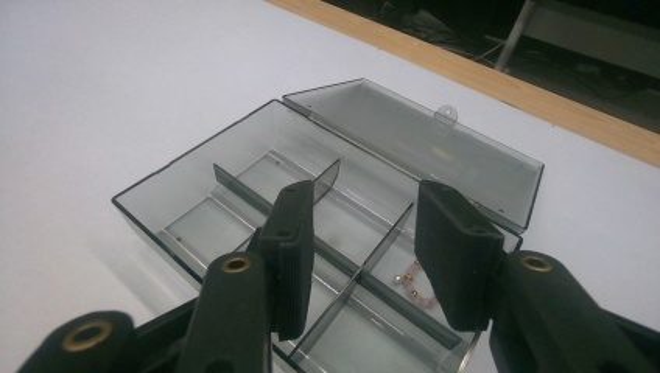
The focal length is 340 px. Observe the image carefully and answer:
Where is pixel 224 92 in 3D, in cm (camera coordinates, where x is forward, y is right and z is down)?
(31.8, -9.9, -8.8)

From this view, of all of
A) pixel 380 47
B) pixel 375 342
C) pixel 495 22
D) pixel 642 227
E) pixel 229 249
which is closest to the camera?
pixel 375 342

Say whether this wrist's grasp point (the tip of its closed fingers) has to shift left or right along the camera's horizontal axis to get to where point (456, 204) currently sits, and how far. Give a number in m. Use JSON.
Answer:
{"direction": "right", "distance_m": 0.023}

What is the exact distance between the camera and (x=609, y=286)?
214 millimetres

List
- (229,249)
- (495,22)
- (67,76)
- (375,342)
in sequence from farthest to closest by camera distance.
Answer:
(495,22), (67,76), (229,249), (375,342)

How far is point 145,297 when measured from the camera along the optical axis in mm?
188

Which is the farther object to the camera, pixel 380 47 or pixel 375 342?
pixel 380 47

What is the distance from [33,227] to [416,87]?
330 millimetres

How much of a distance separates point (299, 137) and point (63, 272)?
6.57 inches

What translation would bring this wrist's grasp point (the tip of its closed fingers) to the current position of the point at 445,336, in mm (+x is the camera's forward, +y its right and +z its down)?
(60, 51, 70)

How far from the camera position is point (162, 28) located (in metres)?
0.39

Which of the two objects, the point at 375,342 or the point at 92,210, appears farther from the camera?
the point at 92,210

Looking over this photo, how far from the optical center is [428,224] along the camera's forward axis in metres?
0.09

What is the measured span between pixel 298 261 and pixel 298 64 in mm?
323

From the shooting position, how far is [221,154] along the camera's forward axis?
22.4 cm

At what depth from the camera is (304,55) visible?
0.37m

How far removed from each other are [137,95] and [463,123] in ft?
0.98

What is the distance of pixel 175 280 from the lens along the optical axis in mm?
196

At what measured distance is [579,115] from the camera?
13.87 inches

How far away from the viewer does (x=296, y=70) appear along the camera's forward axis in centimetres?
35.0

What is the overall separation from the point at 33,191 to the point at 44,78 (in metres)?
0.15

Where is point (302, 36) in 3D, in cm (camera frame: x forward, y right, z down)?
(39.8, -3.2, -17.7)

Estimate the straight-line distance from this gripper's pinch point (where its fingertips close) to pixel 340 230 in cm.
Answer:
11.2

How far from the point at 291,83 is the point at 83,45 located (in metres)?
0.23

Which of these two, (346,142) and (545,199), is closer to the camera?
(346,142)

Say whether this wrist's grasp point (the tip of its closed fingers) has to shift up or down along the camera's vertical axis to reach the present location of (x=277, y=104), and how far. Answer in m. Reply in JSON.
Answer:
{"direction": "up", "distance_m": 0.064}

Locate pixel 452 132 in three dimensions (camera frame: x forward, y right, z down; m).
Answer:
(0.298, 0.108, -0.047)
